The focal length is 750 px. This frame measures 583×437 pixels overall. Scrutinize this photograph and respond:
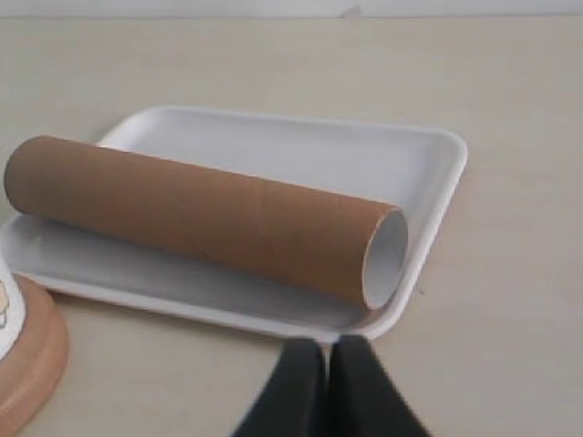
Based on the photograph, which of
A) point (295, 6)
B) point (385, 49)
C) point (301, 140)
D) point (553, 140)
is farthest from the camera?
point (295, 6)

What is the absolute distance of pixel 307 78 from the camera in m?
0.62

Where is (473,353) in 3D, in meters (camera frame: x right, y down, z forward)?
(0.086, 0.064, 0.356)

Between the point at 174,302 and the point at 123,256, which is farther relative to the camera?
the point at 123,256

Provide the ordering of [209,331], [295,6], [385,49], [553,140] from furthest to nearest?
[295,6] → [385,49] → [553,140] → [209,331]

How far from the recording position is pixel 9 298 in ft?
1.25

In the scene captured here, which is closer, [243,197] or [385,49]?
[243,197]

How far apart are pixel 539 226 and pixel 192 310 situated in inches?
7.79

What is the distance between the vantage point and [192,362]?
0.38 meters

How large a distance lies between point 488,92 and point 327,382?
19.26 inches

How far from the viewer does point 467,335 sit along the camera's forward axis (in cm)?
36.7

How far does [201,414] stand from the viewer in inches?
14.04

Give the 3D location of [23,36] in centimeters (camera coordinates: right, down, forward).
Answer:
(-28.0, -19.2, 80.9)

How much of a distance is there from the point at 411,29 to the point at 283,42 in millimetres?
118

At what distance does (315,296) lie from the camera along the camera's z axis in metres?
0.40

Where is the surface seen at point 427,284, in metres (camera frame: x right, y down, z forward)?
(0.072, 0.035, 0.400)

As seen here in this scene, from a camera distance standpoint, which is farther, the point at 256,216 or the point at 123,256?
the point at 123,256

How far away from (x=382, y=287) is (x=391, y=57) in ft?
1.00

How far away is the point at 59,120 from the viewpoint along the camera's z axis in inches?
24.88

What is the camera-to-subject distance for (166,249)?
41.4cm

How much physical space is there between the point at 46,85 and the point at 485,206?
0.43 metres

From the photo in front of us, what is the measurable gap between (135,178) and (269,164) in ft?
0.38

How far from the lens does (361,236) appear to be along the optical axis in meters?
0.35
